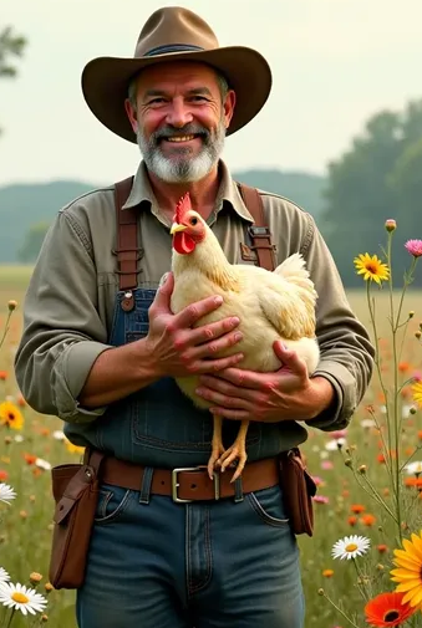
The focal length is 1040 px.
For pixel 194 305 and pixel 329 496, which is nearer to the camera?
pixel 194 305

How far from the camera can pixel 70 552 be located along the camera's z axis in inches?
114

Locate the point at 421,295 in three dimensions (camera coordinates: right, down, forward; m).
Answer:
(6.90, -0.61, 34.21)

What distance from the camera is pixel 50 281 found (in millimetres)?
3007

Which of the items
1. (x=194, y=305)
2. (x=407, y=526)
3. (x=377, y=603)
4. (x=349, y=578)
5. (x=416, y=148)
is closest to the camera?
(x=377, y=603)

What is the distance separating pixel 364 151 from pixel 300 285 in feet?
248

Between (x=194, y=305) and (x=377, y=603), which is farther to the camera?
(x=194, y=305)

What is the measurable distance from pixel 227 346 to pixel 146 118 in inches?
31.6

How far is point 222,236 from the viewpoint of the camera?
3141mm

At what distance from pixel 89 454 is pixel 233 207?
0.86 m

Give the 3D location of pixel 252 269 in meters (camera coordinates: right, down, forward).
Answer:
(0.11, -0.12, 2.80)

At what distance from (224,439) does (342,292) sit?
66cm

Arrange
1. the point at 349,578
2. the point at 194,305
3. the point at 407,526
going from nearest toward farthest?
1. the point at 194,305
2. the point at 407,526
3. the point at 349,578

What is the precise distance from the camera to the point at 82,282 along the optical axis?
3009mm

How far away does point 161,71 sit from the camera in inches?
123

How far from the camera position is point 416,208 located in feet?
211

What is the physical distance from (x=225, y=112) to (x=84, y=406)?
3.43 feet

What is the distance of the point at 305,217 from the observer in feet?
10.7

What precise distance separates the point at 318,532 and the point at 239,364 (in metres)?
2.52

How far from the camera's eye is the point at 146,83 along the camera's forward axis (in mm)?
3146

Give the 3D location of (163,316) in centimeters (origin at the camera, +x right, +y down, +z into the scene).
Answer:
(-12, 1, 266)

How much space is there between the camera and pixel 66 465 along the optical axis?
317cm

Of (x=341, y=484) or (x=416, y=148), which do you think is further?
(x=416, y=148)
